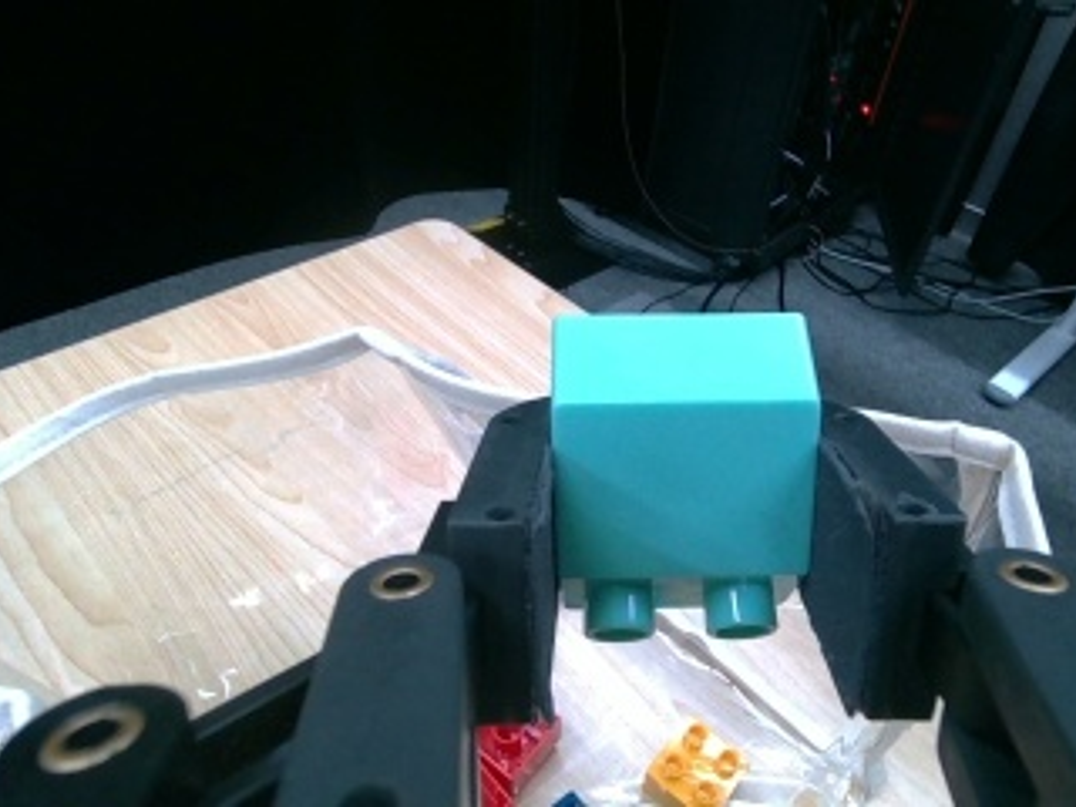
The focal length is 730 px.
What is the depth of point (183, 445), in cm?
41.7
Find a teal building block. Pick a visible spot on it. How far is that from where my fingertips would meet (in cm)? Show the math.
Where the fingertips would meet: pixel (671, 447), depth ≈ 11.2 cm
Teal building block: pixel (687, 405), depth ≈ 8.9 cm
Ahead = object depth - fingertip depth = 8.9 - 11.2 = -2.3 cm
Right of the fingertips ≈ 0.0 cm
Down from the fingertips ≈ -0.6 cm
Distance = √(ahead² + right² + down²) = √((-2.3)² + 0.0² + (-0.6)²) = 2.4 cm
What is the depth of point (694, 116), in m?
1.519
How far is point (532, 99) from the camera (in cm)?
147.1
